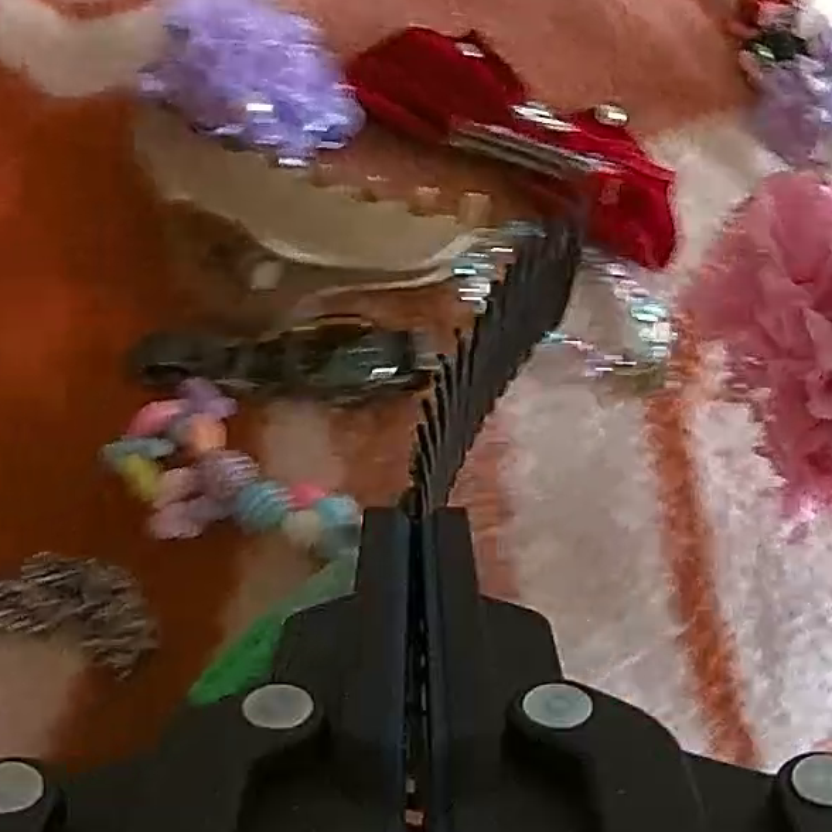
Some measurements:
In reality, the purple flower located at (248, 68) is 7.3 centimetres wide.
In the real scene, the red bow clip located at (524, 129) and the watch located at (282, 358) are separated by 11.9 centimetres, point to point.
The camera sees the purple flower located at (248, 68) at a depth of 25.8 centimetres.
